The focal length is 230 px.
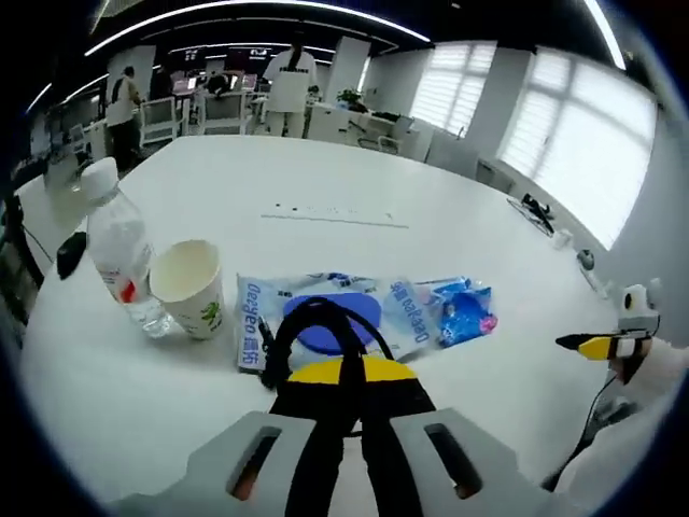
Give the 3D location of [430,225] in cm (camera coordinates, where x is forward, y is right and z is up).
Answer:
(50.3, 18.0, 7.4)

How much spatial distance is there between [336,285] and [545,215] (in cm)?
154.0

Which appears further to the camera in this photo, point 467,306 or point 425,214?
point 425,214

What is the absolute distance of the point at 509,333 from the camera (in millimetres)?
303

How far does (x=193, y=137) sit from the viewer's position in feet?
2.178

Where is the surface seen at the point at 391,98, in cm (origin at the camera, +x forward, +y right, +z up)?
(429.5, 90.2, 367.3)

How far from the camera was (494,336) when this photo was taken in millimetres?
292

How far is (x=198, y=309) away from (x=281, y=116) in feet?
8.986

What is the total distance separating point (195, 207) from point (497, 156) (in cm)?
295.5

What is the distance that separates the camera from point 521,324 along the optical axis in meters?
0.326

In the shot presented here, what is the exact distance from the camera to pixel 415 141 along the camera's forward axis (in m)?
2.781

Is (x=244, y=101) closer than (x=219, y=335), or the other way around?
(x=219, y=335)

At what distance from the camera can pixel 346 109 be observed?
2.810 metres

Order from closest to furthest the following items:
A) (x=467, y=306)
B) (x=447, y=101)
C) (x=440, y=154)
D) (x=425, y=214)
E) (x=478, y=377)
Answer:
(x=478, y=377) < (x=467, y=306) < (x=425, y=214) < (x=440, y=154) < (x=447, y=101)

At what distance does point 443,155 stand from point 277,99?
5.951ft

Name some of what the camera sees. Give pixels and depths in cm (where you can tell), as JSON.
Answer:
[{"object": "thin pale strip", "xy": [334, 217], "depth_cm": 42.3}, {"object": "black coiled cable", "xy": [323, 334]}, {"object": "large white round-edged worktop", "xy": [355, 194], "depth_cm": 52.1}, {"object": "paper cup", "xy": [191, 287], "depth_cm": 18.1}, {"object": "clear plastic bottle", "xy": [118, 246]}]

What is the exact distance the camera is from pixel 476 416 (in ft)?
0.621

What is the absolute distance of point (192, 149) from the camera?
0.561 metres
